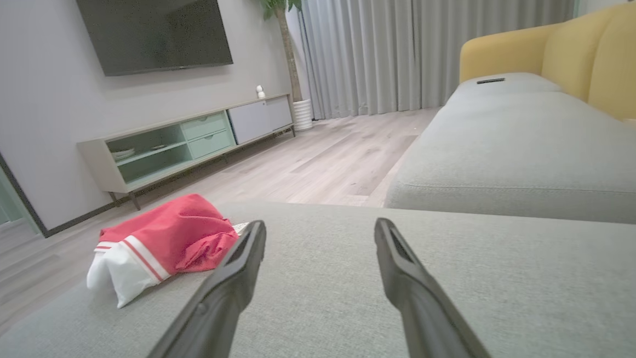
How much deeper does pixel (286, 28) sit in the image than pixel (479, 112), in cm? Don't use digits. Answer: two hundred thirty-three centimetres
Find the low cabinet and give the pixel. If something is missing from the image, reply "unknown". Answer: (184, 146)
